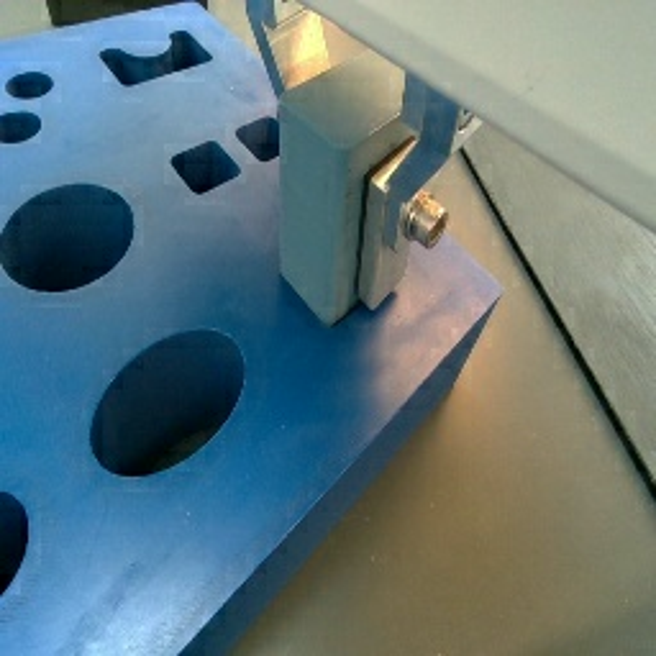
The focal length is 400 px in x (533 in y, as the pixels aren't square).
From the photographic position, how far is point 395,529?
161mm

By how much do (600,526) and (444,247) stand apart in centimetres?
11.5

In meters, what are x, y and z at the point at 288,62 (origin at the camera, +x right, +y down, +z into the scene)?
(-0.010, -0.061, 0.121)

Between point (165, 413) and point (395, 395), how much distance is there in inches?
3.23

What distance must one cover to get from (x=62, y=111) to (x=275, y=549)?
17.4cm

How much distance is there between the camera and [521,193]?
0.263 metres

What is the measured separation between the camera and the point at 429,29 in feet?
0.222

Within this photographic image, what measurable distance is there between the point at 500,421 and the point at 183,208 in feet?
0.529

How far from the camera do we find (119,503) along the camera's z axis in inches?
3.99

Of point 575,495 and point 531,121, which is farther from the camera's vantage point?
point 575,495

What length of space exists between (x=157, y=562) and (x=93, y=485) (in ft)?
0.077

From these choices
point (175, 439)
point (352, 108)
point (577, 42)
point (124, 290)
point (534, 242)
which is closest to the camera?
point (577, 42)

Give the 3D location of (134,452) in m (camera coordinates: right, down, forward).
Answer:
(-0.065, 0.032, 0.140)

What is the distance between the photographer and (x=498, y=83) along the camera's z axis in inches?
2.51

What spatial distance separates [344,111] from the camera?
0.364 ft

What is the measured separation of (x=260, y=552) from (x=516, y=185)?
0.818 ft

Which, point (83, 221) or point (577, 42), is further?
point (83, 221)

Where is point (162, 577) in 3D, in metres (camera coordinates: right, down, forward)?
(-0.038, 0.044, 0.095)

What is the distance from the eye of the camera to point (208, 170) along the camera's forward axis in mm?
189

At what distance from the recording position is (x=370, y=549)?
156 millimetres

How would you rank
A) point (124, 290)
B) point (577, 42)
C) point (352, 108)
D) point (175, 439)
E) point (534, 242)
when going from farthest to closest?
point (534, 242) → point (175, 439) → point (124, 290) → point (352, 108) → point (577, 42)

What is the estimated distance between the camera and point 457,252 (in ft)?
0.553

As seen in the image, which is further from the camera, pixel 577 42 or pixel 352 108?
pixel 352 108
